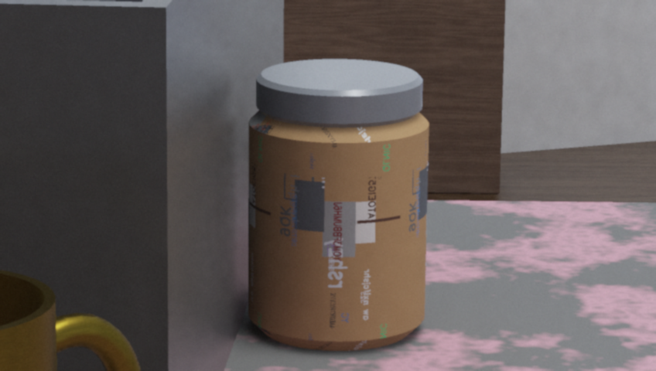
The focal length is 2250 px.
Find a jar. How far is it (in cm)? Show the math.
Pixel: (337, 204)
Endpoints: (338, 59), (338, 350)
Apparent size = 350 - 59 = 291 px
Real size ~ 12.2 cm
Distance = focal length * real size / apparent size = 2250 * 12.2 / 291 = 94.3 cm
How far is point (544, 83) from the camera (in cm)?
418.9
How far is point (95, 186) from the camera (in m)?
0.71
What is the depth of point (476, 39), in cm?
382.2
